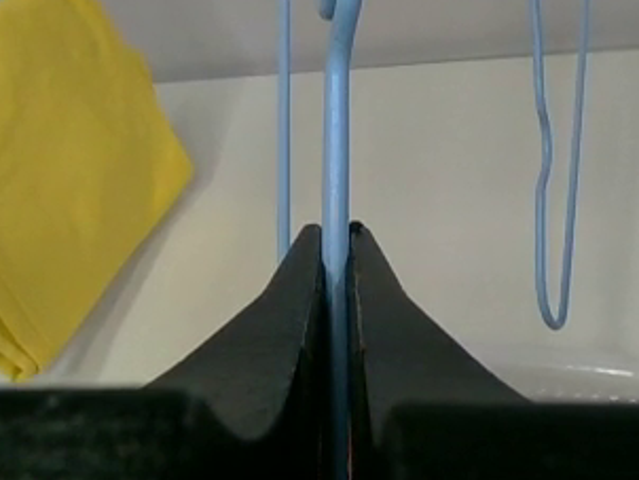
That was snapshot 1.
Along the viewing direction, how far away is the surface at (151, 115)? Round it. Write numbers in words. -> eighty-one centimetres
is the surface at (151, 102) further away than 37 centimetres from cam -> yes
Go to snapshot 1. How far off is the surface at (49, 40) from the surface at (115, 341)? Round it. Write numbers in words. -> twenty-eight centimetres
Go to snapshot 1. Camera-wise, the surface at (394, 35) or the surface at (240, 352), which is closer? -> the surface at (240, 352)
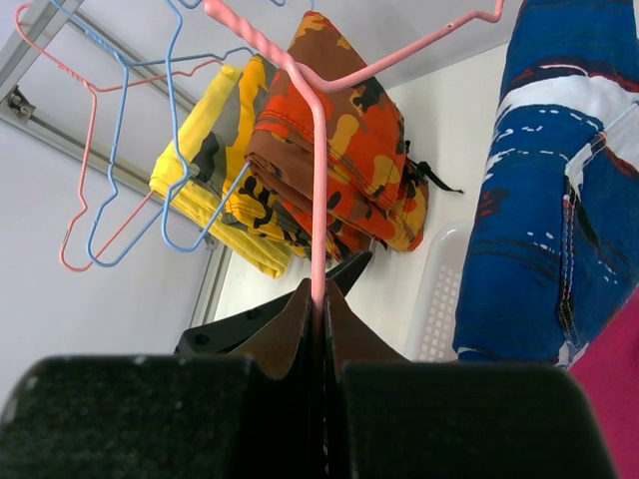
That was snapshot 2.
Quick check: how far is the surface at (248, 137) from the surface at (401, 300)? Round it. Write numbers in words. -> thirty-two centimetres
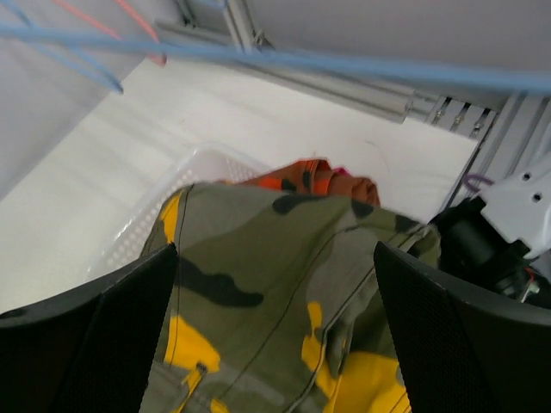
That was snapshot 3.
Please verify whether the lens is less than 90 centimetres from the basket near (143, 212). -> yes
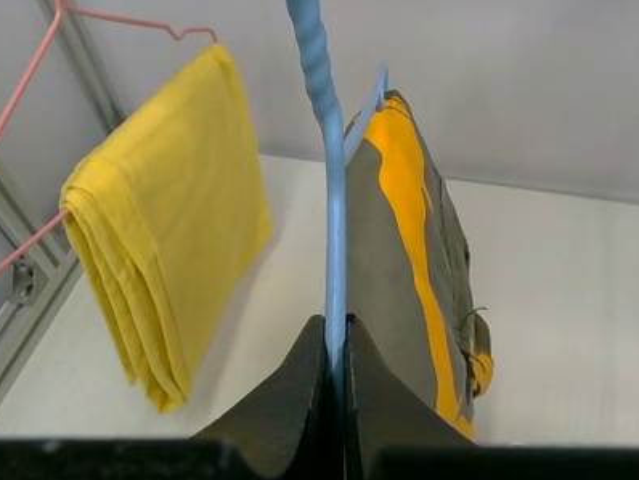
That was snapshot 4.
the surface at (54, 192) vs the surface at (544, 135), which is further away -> the surface at (54, 192)
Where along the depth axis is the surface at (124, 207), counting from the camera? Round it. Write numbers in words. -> forty-seven centimetres
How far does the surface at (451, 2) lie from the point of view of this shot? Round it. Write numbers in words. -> sixty-seven centimetres
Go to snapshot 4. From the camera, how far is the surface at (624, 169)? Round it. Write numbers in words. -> seventy-six centimetres
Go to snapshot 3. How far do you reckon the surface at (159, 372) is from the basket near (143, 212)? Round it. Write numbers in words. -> twenty-three centimetres
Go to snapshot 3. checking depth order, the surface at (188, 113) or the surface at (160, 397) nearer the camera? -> the surface at (160, 397)
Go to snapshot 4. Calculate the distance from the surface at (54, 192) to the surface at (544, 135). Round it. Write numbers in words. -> sixty-six centimetres
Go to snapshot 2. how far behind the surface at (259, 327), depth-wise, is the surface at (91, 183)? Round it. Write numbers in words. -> fifty-one centimetres
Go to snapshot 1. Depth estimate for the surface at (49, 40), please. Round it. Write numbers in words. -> sixty-nine centimetres
